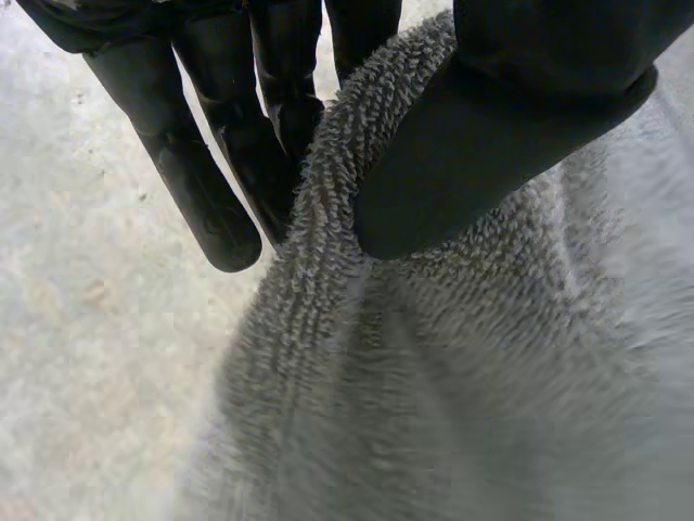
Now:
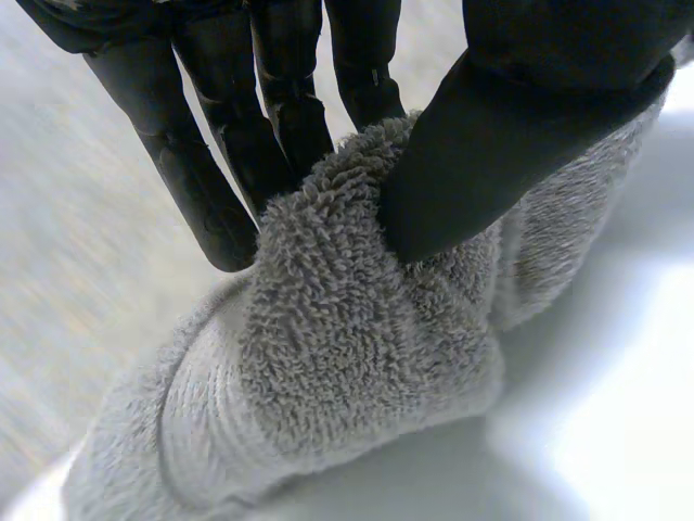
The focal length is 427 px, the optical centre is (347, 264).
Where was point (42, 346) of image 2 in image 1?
[130, 506]
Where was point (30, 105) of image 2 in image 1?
[154, 256]
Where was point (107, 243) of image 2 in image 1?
[207, 393]
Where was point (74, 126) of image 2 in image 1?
[189, 274]
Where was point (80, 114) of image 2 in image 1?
[197, 263]
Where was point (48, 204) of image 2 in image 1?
[156, 352]
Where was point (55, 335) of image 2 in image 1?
[144, 494]
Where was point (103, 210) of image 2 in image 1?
[207, 358]
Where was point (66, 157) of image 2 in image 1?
[179, 305]
